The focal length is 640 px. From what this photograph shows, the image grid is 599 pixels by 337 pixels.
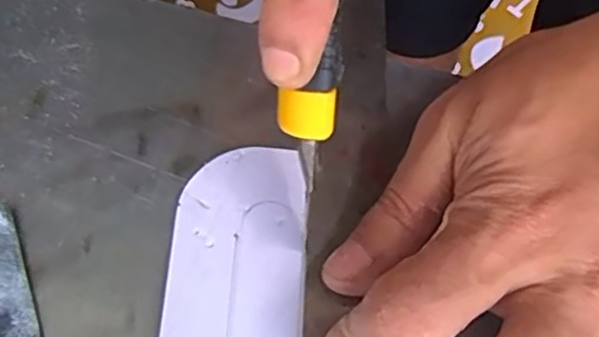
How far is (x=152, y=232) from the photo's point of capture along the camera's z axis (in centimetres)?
20.4

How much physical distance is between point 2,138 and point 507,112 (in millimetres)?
163

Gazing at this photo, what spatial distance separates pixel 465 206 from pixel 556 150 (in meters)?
0.027

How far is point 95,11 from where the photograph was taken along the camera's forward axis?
0.240m

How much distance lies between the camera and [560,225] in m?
0.170

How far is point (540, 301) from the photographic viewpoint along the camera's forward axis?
16.6 cm

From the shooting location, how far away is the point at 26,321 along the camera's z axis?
18.5 centimetres

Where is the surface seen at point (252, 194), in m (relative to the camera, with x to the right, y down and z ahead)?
(-0.016, 0.009, 0.209)

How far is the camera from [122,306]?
193 mm

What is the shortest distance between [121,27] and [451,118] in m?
0.125

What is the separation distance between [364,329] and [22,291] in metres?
0.106

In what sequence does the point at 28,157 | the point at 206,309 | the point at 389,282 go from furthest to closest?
the point at 28,157, the point at 206,309, the point at 389,282

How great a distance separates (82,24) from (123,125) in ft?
0.158

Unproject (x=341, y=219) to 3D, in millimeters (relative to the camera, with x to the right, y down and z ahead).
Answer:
(13, 16, 207)

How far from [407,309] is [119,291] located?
9.2cm

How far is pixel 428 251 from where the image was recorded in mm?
169

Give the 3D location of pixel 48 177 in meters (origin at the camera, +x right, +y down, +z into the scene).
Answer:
(-0.086, 0.003, 0.210)

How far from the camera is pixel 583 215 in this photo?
171 mm

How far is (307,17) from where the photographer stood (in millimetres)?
163

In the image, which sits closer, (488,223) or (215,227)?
(488,223)

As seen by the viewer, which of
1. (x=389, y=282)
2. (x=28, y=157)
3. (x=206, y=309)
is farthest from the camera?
(x=28, y=157)

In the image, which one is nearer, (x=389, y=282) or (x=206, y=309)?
(x=389, y=282)
